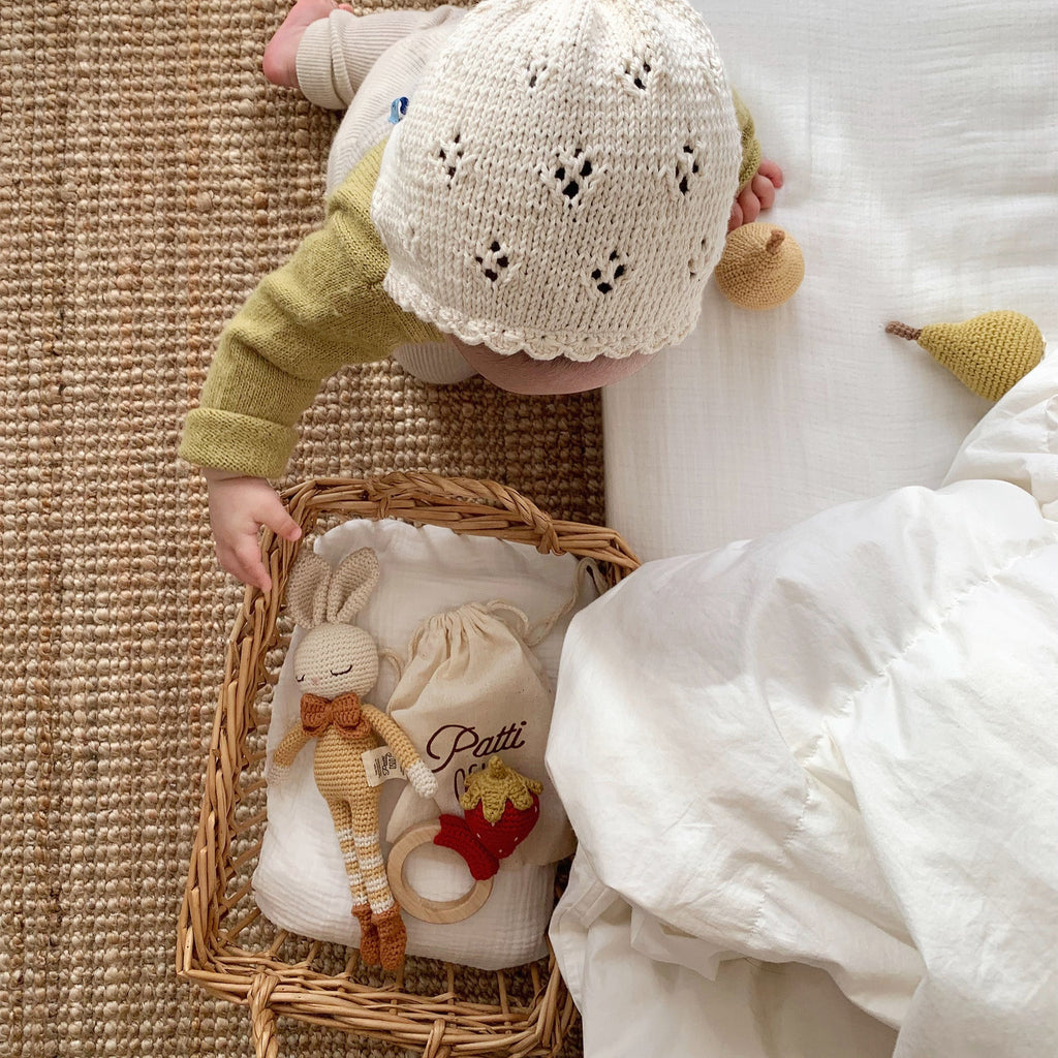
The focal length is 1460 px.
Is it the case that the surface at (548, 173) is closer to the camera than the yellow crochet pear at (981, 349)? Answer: yes
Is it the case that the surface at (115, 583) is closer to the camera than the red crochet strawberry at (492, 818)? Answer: no
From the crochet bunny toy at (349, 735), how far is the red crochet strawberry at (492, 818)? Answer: ~10.4 cm
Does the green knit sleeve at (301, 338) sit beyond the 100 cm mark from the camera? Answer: no
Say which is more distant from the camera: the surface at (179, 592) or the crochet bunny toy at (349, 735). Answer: The surface at (179, 592), by depth.
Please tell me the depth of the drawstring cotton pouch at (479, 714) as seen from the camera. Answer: Looks like 92.5 cm.
